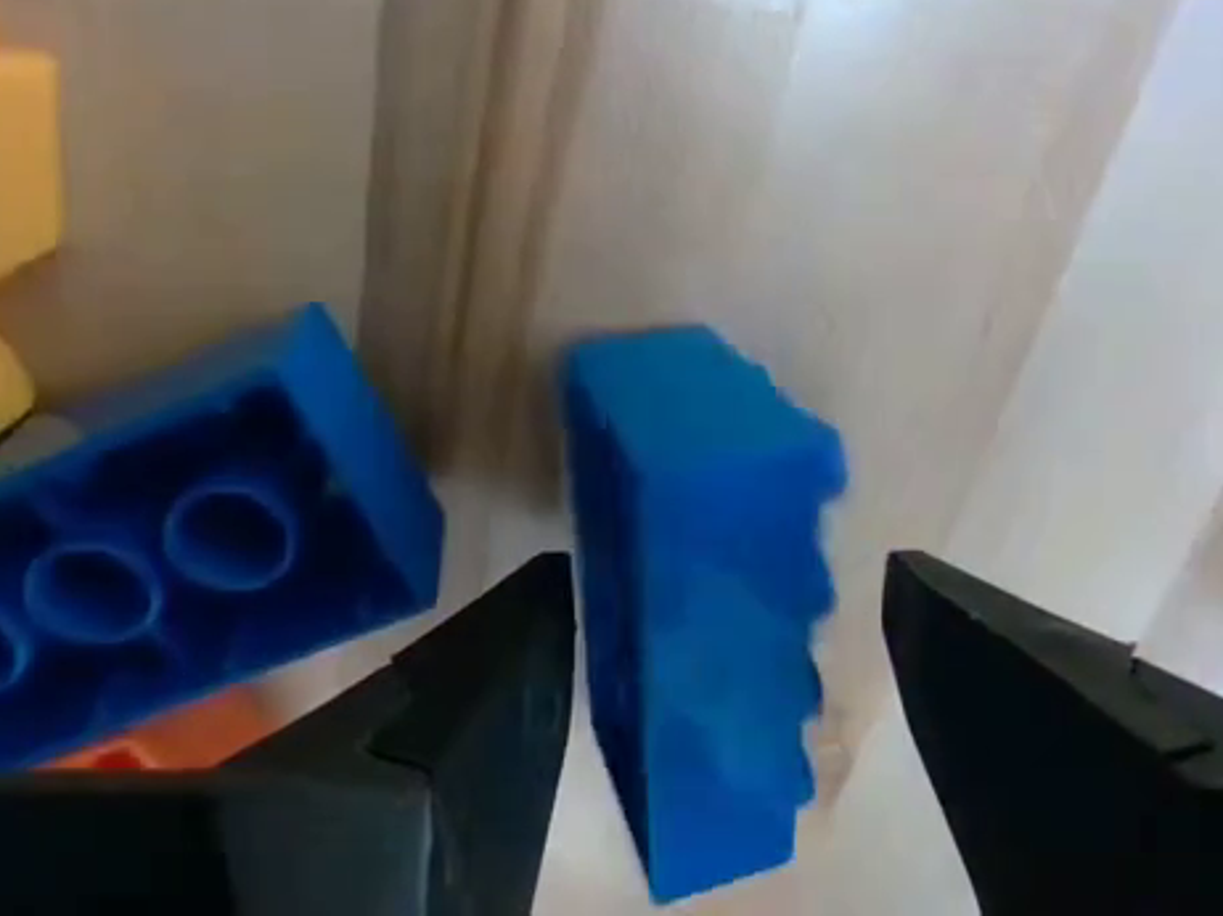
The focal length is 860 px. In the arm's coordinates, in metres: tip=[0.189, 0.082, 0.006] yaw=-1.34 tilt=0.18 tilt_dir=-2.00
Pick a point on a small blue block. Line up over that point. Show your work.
Small blue block: at (702, 623)
Where the gripper would land: (744, 591)
Gap right in the picture ~ -0.009 m
Gap up in the picture ~ 0.009 m (measured parallel to the ground, though from here the point appears below the landing spot)
Picture right, in the arm's axes = (cos(yaw), sin(yaw)) = (cos(-1.34), sin(-1.34)) = (0.229, -0.973)
Picture up, in the arm's axes = (-sin(yaw), cos(yaw)) = (0.973, 0.229)
Move = gap right * picture right + gap up * picture up = -0.009 * (0.229, -0.973) + 0.009 * (0.973, 0.229) = (0.007, 0.011) m
Goal = tip + move = (0.189, 0.082) + (0.007, 0.011) = (0.196, 0.093) m
Length of the move = sqrt(0.007**2 + 0.011**2) = 0.013 m
Lined up already (within 0.02 m)? 0.013 < 0.02, so yes
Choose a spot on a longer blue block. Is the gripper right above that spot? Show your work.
Longer blue block: at (117, 586)
Where the gripper would land: (744, 591)
Gap right in the picture ~ -0.066 m
Gap up in the picture ~ 0.015 m
Picture right, in the arm's axes = (cos(yaw), sin(yaw)) = (cos(-1.34), sin(-1.34)) = (0.229, -0.973)
Picture up, in the arm's axes = (-sin(yaw), cos(yaw)) = (0.973, 0.229)
Move = gap right * picture right + gap up * picture up = -0.066 * (0.229, -0.973) + 0.015 * (0.973, 0.229) = (-0.001, 0.068) m
Goal = tip + move = (0.189, 0.082) + (-0.001, 0.068) = (0.188, 0.150) m
Length of the move = sqrt((-0.001)**2 + 0.068**2) = 0.068 m
Lined up (within 0.02 m)? 0.068 >= 0.02, so no
